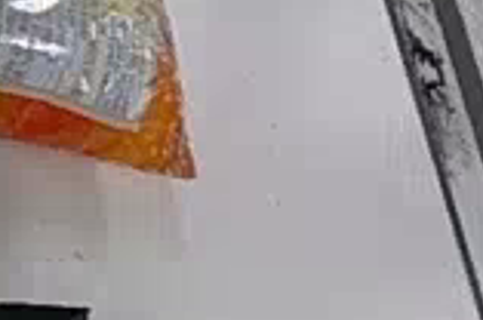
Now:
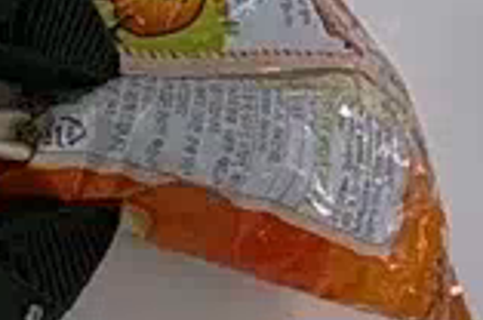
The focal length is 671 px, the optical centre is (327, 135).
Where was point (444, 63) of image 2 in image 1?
out of view
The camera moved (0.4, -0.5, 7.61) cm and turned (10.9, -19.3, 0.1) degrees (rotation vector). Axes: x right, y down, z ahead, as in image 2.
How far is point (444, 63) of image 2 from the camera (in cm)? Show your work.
Same point in image 1: out of view, so can't triangulate
Estimated depth ≈ 39.4 cm
